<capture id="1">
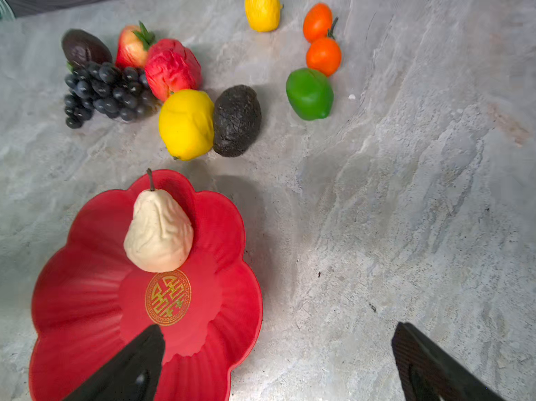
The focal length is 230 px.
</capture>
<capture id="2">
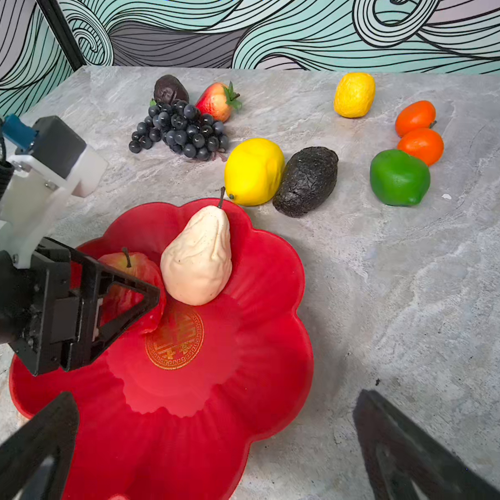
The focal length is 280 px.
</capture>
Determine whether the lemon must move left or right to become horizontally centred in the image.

Left.

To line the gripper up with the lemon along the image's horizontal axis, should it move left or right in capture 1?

Left.

